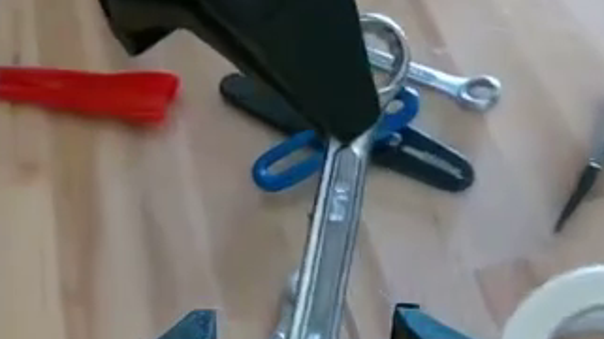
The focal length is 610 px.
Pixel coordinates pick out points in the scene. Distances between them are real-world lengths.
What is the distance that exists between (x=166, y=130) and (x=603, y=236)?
0.842 ft

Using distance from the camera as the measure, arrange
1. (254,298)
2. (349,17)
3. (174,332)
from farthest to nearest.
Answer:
(254,298)
(349,17)
(174,332)

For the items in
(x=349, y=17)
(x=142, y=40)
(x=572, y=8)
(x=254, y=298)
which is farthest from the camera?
(x=572, y=8)

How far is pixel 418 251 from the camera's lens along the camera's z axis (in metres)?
0.333

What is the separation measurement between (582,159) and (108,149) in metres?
0.280

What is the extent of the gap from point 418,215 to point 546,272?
0.233 ft

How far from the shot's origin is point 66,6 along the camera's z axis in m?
0.449

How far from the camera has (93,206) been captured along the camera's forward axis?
35.9cm

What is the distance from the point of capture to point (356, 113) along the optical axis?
0.155 metres

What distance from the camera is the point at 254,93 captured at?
38.6 cm

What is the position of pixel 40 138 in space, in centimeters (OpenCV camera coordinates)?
(-17.1, -2.0, 38.8)

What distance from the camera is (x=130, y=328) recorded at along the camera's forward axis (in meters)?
0.318

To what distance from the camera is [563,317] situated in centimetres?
27.4

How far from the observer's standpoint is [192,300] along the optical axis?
1.066 feet

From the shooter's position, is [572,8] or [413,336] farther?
[572,8]

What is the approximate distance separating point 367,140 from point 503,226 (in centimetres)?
20.4

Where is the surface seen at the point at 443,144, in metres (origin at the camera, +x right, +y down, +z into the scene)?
(0.081, -0.014, 0.368)

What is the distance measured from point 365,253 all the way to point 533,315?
0.302 feet

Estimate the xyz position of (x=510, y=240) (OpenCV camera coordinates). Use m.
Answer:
(0.111, 0.038, 0.333)

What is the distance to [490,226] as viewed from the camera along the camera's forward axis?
338 mm

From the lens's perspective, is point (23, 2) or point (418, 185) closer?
point (418, 185)

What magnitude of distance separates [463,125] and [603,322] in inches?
5.30

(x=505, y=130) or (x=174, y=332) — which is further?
(x=505, y=130)
